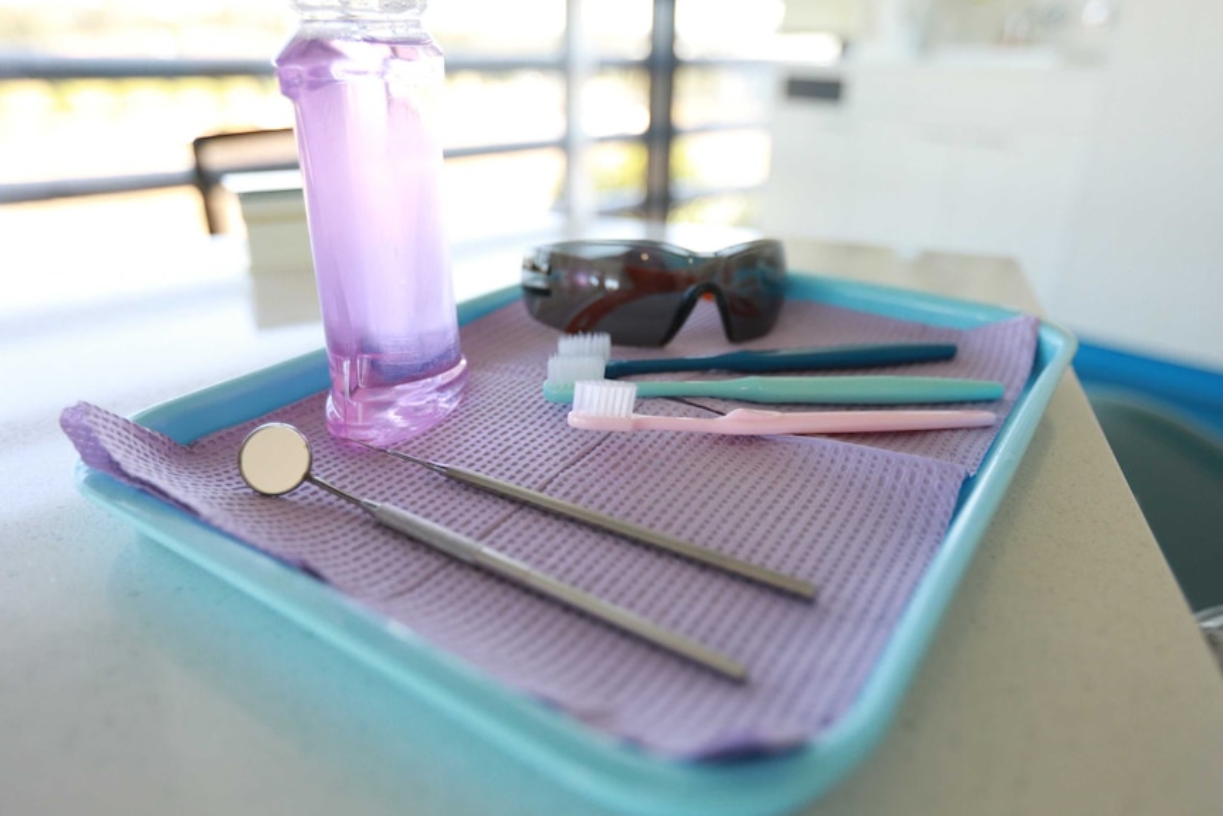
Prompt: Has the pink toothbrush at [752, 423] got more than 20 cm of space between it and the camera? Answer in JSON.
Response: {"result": true}

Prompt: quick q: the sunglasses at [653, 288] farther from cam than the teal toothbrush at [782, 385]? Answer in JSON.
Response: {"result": true}

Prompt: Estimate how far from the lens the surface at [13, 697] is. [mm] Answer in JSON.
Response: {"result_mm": 273}

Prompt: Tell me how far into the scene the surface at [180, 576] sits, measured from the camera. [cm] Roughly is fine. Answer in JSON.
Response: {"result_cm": 31}

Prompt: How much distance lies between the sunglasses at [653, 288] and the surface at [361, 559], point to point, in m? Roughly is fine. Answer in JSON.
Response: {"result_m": 0.21}

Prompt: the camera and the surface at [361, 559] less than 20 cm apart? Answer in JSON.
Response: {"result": false}

